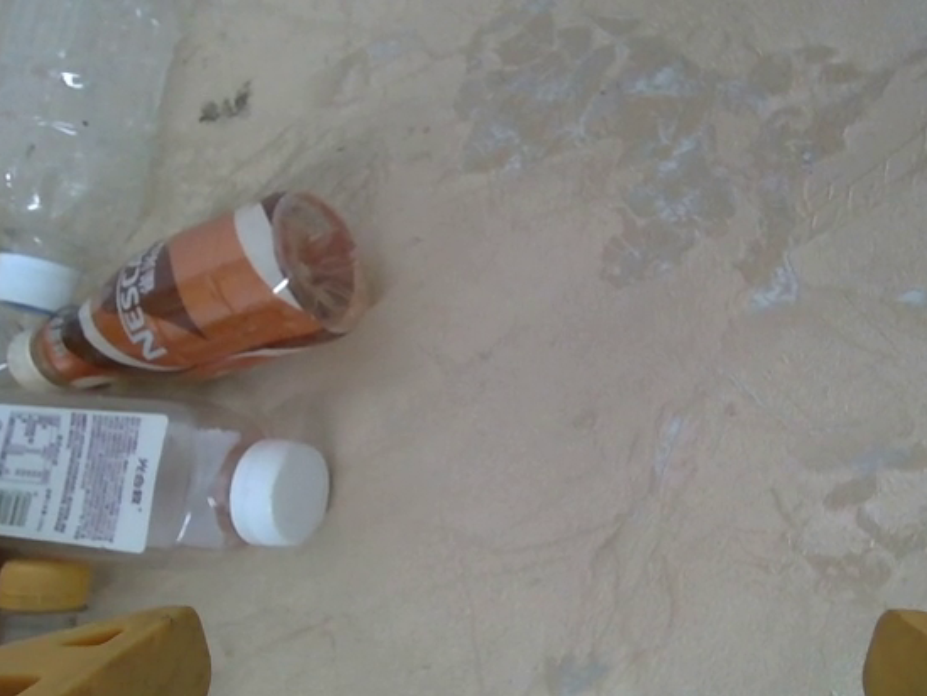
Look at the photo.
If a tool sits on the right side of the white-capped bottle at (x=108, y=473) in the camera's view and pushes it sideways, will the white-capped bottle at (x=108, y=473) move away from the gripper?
Yes
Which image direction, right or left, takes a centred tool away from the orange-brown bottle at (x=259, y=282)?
Right
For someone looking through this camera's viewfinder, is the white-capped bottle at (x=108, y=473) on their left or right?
Left
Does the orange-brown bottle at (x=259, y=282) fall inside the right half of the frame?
No
